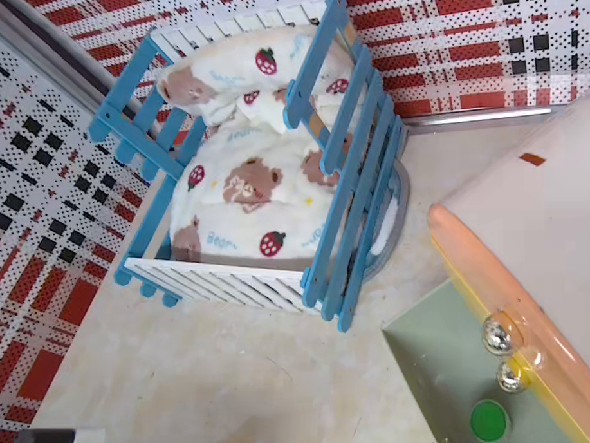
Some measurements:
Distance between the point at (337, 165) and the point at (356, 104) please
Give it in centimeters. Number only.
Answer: 9.1
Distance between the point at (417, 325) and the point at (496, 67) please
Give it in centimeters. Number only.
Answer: 36.3
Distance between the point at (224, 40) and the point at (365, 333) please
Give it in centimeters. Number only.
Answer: 36.6
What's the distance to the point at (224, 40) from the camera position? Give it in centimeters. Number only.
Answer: 56.1
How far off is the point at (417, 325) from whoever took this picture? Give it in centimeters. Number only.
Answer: 39.3
